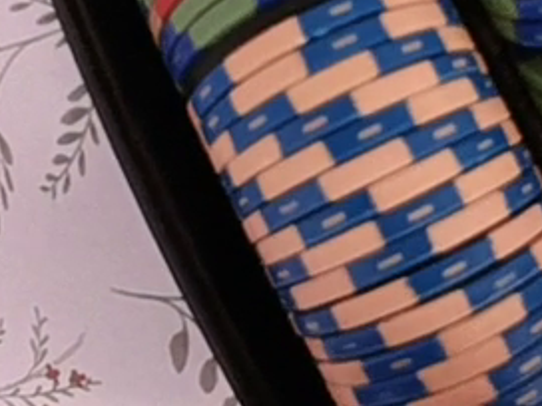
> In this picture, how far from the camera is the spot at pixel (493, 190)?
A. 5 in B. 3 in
B
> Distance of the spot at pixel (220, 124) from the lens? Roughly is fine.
3 in
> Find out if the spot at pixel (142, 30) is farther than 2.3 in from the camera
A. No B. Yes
B
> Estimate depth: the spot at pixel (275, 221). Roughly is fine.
3 in
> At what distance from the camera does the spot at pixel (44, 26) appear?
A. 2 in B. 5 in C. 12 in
B
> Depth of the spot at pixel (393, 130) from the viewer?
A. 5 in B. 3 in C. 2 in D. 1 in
B
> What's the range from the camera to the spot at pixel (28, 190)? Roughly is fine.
6 in
